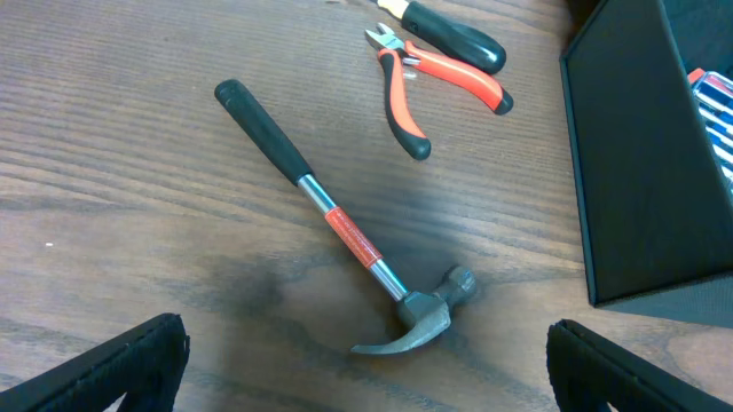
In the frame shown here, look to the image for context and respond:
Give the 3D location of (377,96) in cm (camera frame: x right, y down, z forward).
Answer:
(0.5, -7.0, 23.5)

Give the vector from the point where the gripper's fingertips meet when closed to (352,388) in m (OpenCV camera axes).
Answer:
(-0.007, 0.047, 0.069)

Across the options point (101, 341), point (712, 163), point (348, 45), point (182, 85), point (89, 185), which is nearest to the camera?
point (712, 163)

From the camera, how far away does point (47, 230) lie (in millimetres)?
181

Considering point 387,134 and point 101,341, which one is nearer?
point 101,341

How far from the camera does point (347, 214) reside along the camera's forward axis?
19.9 centimetres

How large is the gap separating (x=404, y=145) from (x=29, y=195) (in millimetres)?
199

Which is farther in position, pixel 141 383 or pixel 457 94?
pixel 457 94

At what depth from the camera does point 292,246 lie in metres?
0.189

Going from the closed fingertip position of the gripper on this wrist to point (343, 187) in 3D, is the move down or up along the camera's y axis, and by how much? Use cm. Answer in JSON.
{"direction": "up", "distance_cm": 4.5}

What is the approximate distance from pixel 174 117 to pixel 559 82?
0.821 feet

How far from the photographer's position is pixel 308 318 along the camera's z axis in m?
0.175

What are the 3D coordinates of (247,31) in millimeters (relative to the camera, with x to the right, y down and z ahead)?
(-82, -118, 249)

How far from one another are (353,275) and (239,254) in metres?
0.057

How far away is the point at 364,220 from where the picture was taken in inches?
7.82

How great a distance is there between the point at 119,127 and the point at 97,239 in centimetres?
6.8

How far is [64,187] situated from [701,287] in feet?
0.956

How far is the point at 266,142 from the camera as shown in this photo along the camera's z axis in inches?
8.05

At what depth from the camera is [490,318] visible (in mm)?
182

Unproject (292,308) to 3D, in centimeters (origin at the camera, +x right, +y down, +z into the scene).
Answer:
(-3.7, 4.8, 17.6)

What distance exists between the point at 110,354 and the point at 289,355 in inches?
4.17

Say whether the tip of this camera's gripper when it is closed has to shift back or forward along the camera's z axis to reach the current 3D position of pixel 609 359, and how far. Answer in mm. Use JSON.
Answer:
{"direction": "back", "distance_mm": 23}

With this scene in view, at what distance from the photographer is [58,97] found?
8.42 inches

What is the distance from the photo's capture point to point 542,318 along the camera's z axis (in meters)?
0.185

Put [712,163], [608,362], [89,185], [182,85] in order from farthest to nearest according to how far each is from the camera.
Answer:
[182,85], [89,185], [712,163], [608,362]

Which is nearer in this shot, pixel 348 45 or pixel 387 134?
pixel 387 134

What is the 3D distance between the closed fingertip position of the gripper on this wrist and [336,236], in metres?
0.101
